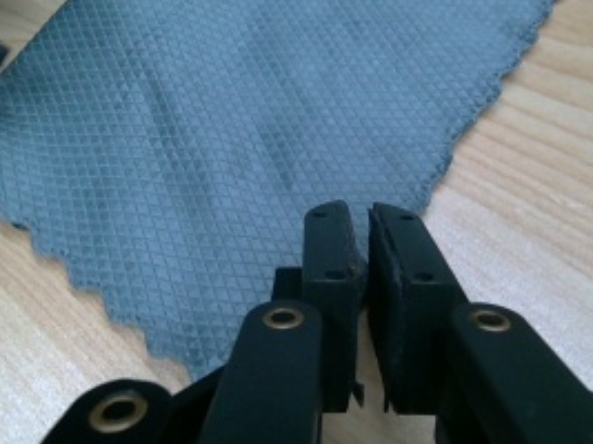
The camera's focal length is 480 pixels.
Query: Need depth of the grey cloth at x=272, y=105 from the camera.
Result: Somewhere near 135 mm.
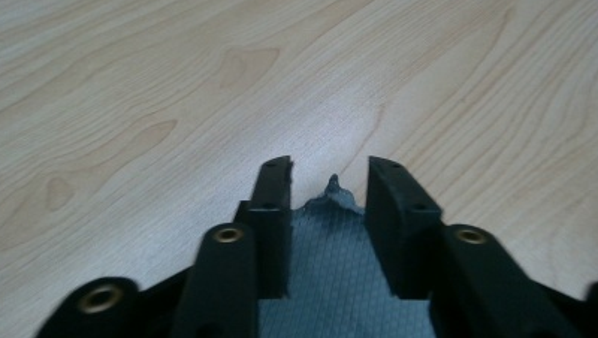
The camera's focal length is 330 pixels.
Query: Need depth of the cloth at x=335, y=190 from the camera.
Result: Somewhere near 129 mm.
